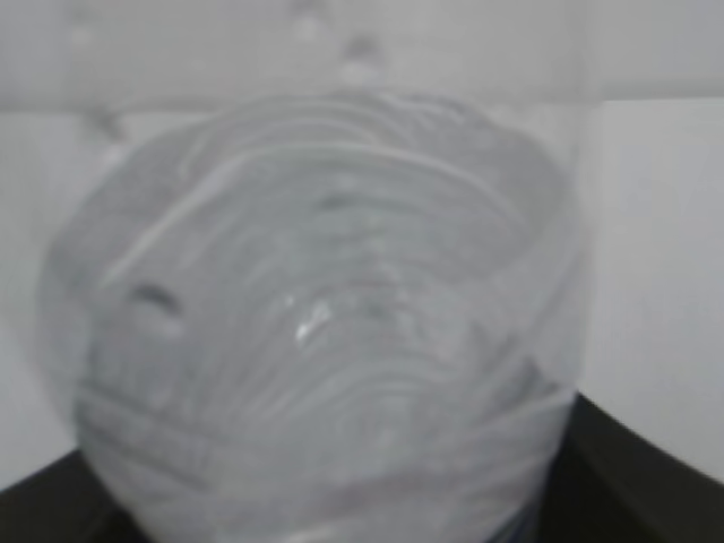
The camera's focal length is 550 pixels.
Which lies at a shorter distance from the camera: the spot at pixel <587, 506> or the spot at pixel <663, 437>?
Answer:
the spot at pixel <587, 506>
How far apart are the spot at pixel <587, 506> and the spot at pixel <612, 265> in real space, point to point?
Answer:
8 in
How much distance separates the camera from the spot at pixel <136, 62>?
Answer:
16 in
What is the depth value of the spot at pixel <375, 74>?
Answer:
15 in
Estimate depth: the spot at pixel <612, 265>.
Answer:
10 in
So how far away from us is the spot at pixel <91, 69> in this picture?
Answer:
17 in
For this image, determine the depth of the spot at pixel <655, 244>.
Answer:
10 in
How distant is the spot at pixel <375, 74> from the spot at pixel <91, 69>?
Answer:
9 in
